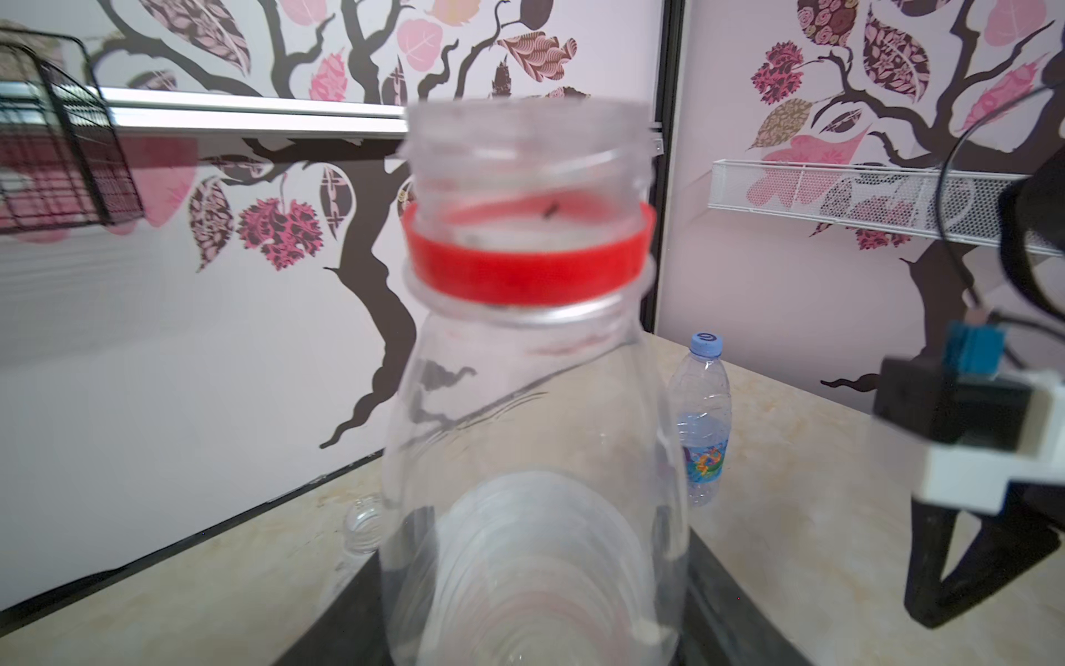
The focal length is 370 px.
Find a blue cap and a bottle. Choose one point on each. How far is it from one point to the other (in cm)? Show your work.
Blue cap: pixel (704, 341), depth ~ 40.0 cm
Bottle: pixel (700, 398), depth ~ 41.2 cm
Offset across the image ~ 6.0 cm
Depth offset = 41.2 - 40.0 = 1.2 cm
Distance = sqrt(offset across the image**2 + depth offset**2) = sqrt(6.0**2 + 1.2**2) = 6.1 cm
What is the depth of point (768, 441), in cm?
54.5
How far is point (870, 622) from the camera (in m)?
0.330
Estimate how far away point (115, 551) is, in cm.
40.8
